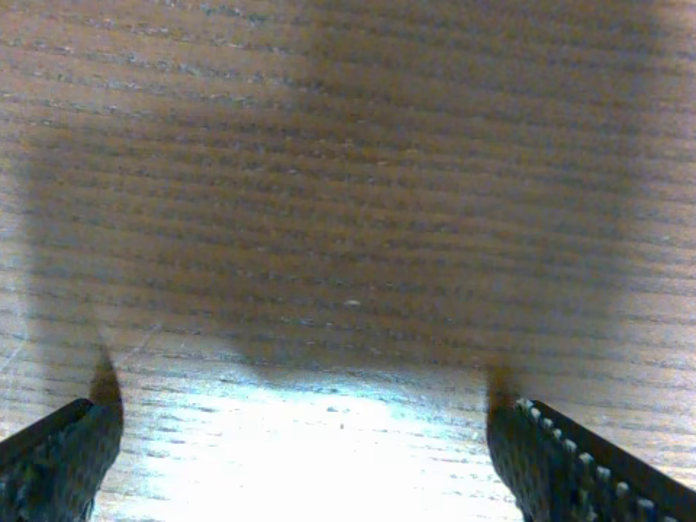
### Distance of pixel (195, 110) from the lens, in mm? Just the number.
79

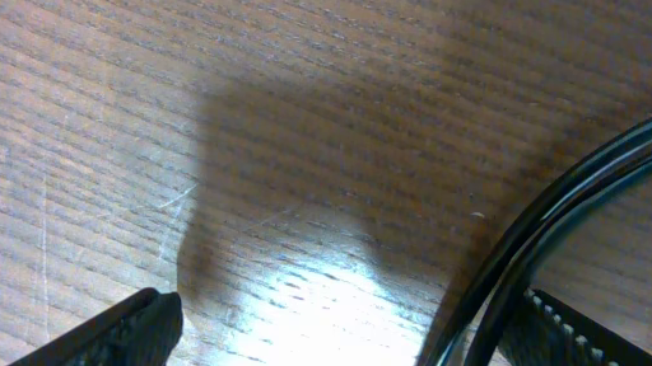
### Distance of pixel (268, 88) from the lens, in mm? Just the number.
90

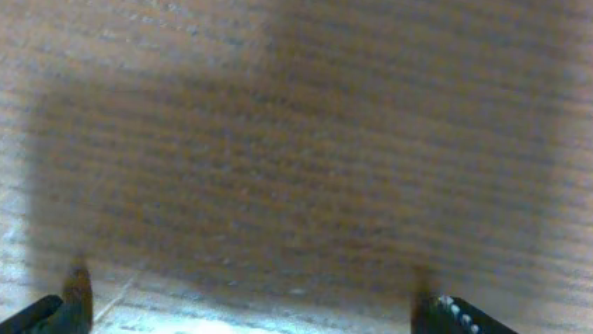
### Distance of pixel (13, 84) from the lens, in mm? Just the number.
83

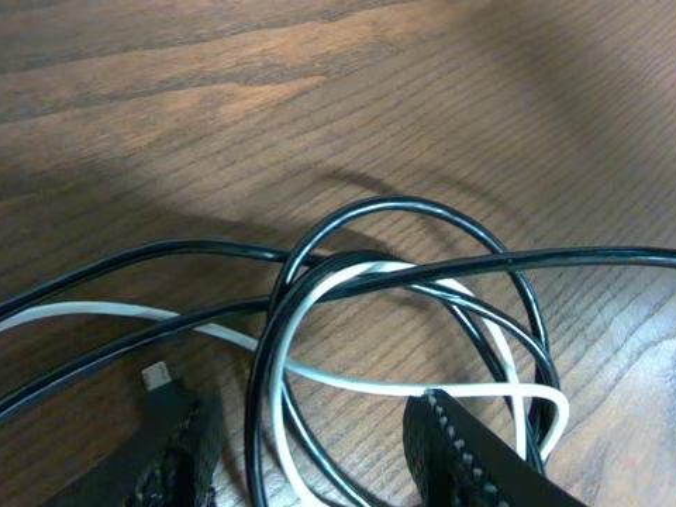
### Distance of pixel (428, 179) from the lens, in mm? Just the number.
181

